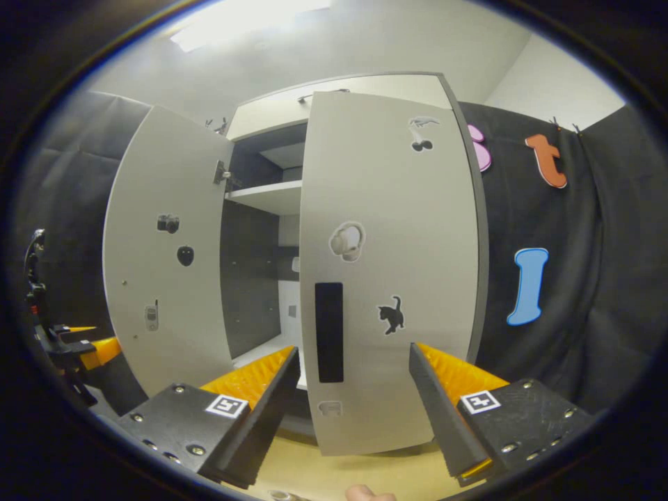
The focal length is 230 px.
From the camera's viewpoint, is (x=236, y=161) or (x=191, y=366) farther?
(x=236, y=161)

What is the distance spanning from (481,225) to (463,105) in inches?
29.86

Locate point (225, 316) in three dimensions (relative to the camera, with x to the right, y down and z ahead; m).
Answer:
(-0.274, 0.182, 0.488)

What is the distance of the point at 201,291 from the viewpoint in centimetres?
40.9

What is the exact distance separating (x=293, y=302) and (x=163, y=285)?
1.631ft

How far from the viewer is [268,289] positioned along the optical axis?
0.703 m

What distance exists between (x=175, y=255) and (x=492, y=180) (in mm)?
901

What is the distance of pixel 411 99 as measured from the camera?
1.091 ft

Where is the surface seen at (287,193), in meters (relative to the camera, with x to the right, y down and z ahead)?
(-0.105, -0.142, 0.472)

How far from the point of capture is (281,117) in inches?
16.27

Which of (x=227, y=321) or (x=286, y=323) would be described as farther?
(x=286, y=323)

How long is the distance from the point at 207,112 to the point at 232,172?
0.883 metres

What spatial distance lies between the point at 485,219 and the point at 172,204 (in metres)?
0.534

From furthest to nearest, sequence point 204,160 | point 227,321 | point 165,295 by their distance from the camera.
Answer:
point 227,321, point 204,160, point 165,295

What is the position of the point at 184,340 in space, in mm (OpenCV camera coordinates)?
(-302, 197, 337)

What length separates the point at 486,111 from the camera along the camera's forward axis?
1.875ft

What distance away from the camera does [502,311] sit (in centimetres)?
57.0

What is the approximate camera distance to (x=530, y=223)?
531mm

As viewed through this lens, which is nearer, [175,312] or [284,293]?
[175,312]

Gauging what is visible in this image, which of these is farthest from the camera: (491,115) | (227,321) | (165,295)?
(491,115)

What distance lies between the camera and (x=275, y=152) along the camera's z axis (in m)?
0.569

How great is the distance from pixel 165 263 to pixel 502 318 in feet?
3.076

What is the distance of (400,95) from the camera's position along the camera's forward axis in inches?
13.38
